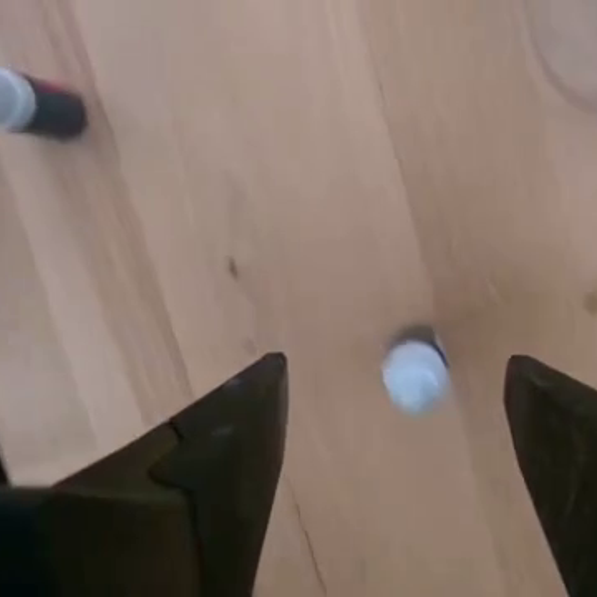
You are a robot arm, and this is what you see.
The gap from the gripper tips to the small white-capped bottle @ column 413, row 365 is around 1.4 in.
